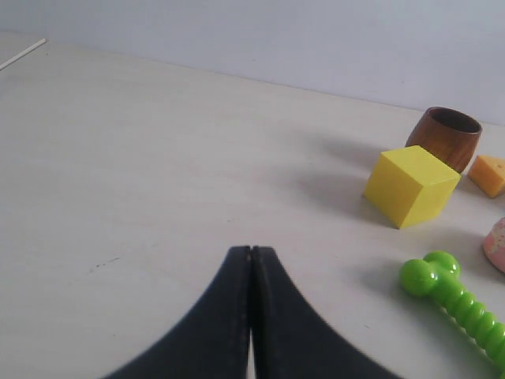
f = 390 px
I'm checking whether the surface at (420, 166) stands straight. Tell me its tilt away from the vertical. 88 degrees
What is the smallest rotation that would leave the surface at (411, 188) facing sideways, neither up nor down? 0 degrees
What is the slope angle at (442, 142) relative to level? 82 degrees
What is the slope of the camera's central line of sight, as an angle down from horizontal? 38 degrees
